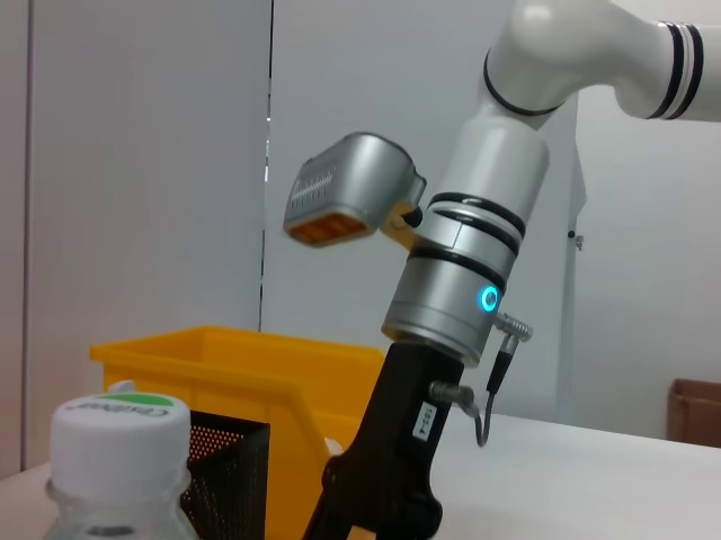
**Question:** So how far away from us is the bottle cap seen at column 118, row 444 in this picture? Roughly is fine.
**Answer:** 18 centimeters

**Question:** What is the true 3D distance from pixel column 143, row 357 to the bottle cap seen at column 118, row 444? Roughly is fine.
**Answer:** 32 centimeters

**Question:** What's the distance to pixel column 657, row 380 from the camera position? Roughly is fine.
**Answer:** 155 centimeters

